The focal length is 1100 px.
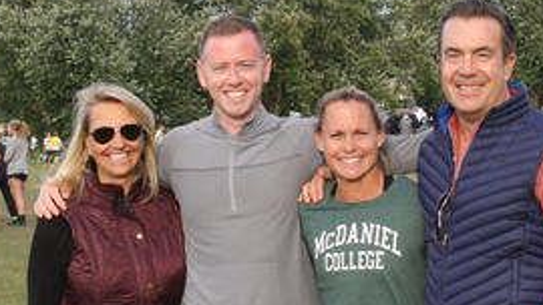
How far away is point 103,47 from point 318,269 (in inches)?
1719

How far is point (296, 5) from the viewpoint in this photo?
49810mm

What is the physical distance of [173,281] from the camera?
12.8 feet

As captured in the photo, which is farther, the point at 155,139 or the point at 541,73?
the point at 541,73

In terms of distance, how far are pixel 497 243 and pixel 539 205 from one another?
17 cm

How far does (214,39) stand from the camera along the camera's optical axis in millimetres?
3961

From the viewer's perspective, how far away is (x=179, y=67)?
155ft

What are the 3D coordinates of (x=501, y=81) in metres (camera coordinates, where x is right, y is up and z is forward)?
(0.73, 0.23, 3.46)

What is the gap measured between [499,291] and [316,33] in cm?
4877

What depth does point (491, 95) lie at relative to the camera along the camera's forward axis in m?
3.44

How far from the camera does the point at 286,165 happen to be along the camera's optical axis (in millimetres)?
3945

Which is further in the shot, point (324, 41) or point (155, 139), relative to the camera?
point (324, 41)

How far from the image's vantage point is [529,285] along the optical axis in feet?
10.8

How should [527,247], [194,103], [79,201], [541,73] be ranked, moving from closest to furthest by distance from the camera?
[527,247] → [79,201] → [194,103] → [541,73]

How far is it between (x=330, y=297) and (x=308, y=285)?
16 centimetres

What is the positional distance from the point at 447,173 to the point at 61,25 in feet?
144

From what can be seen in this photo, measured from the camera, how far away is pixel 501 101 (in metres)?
3.46

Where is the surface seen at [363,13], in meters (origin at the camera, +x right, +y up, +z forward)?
(4.37, 6.67, 52.09)

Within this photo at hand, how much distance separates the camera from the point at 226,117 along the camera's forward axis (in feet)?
13.1

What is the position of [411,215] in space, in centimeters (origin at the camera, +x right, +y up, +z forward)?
(47, -21, 368)

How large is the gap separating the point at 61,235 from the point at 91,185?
0.23m

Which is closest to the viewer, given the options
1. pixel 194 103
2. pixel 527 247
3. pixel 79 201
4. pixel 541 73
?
pixel 527 247

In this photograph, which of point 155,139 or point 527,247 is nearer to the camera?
point 527,247
